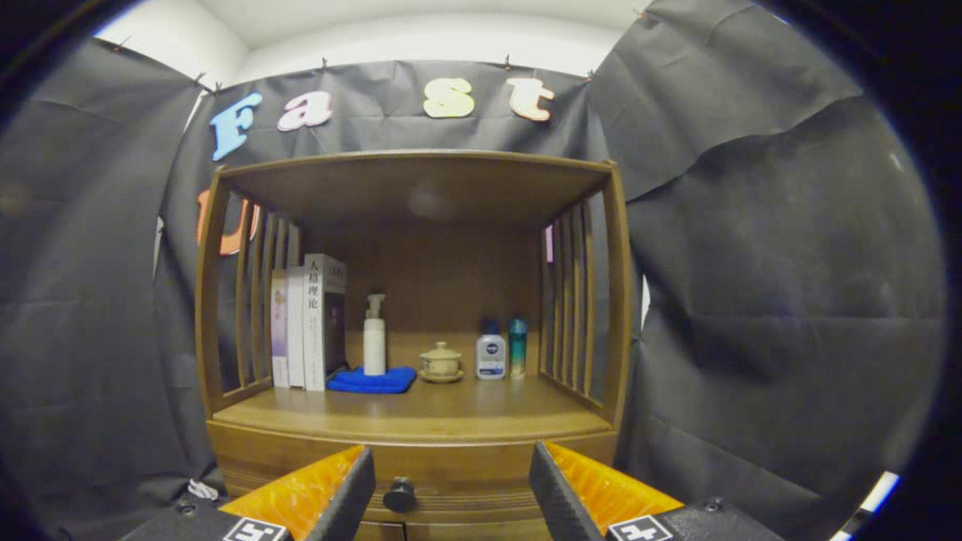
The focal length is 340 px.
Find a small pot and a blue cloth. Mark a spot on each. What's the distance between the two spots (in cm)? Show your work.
Small pot: at (438, 359), depth ≈ 63.5 cm
Blue cloth: at (349, 380), depth ≈ 56.6 cm
Difference across the image ≈ 15.9 cm
Depth difference = 63.5 - 56.6 = 6.9 cm
Distance = √(difference across the image² + depth difference²) = √(15.9² + 6.9²) = 17.3 cm
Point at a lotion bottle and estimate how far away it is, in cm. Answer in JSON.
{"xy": [373, 328], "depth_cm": 66.1}
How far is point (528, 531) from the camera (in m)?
0.35
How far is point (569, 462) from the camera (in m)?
0.13
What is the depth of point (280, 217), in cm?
57.6
